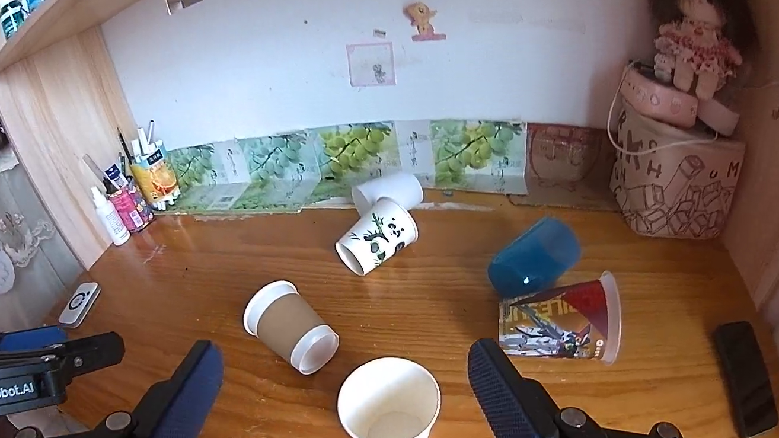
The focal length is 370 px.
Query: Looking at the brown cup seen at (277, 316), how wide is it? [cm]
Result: 6 cm
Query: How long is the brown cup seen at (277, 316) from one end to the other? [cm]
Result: 10 cm
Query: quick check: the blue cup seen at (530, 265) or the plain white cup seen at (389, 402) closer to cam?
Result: the plain white cup
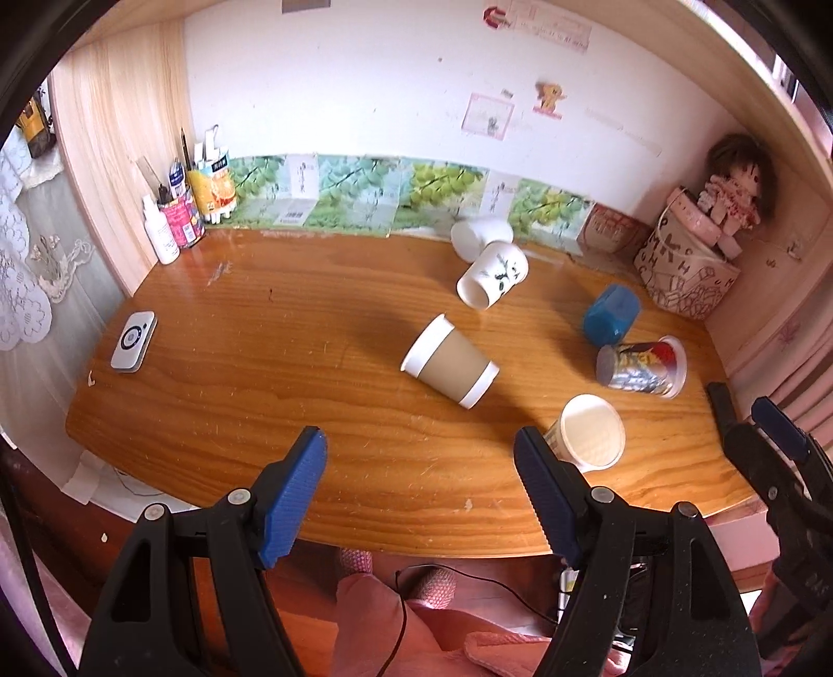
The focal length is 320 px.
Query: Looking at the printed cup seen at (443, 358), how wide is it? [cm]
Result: 6 cm
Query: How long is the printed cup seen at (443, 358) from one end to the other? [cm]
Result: 8 cm
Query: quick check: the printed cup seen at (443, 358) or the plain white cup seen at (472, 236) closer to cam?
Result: the printed cup
